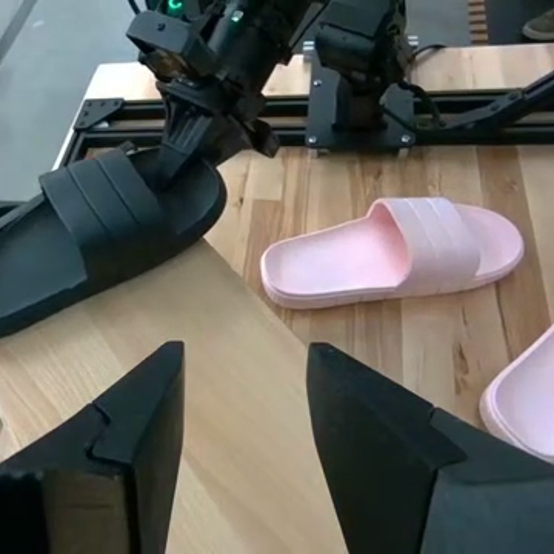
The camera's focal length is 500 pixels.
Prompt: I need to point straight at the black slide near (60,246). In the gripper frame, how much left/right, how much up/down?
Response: It's 124 mm to the left and 48 mm down in the gripper's frame.

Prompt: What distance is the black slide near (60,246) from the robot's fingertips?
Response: I'd put it at 296 mm.

